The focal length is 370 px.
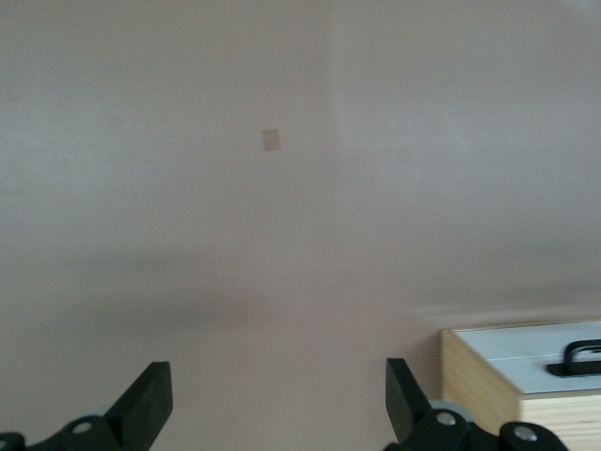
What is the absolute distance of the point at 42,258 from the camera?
54.3 cm

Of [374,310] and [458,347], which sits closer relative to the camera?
[458,347]

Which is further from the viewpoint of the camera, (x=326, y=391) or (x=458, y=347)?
(x=326, y=391)

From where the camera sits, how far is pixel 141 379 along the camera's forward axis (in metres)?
0.133

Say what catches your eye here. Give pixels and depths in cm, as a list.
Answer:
- handle [570,357]: 42.5 cm

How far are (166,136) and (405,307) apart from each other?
17.54 inches

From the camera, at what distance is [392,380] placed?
0.138 m

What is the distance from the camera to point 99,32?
50.9 cm

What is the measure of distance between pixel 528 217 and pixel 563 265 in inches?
3.96

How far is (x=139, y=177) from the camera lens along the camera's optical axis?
0.534 meters

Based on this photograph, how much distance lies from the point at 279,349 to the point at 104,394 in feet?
0.935

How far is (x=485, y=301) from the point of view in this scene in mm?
579

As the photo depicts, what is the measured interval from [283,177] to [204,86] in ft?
0.563

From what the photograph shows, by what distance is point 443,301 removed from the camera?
22.65 inches

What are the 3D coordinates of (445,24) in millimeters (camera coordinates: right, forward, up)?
(206, 523, 297)

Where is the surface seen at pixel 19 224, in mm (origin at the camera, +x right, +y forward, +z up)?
(-422, 536, 8)

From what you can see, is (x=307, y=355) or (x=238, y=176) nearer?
(x=238, y=176)

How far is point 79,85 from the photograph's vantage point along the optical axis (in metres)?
0.516
